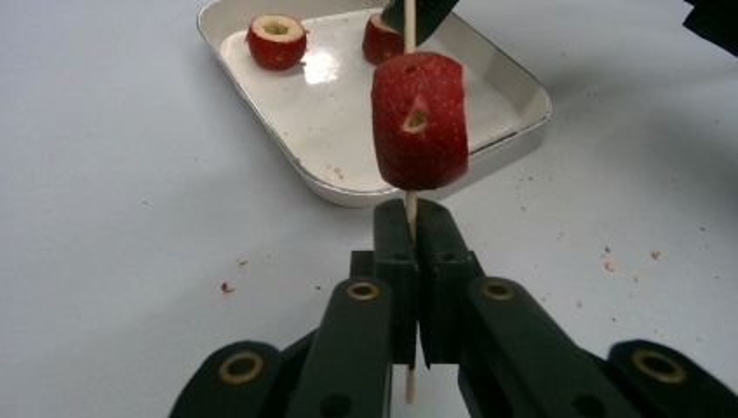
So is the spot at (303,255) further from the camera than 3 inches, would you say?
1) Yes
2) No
1) Yes
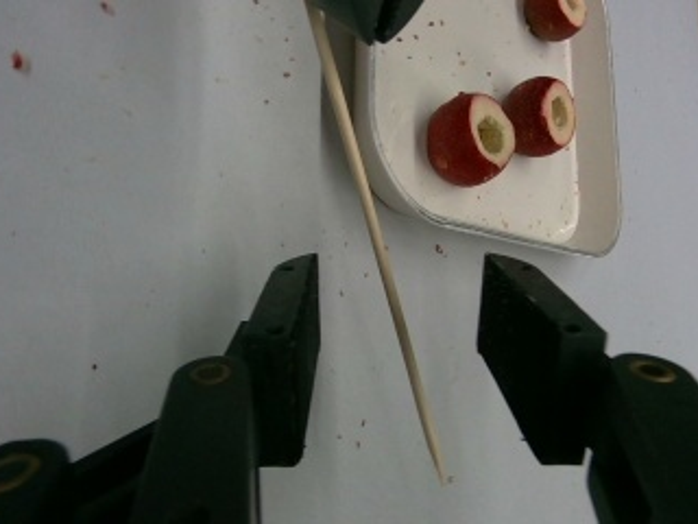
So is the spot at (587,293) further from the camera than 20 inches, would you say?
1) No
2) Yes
1) No
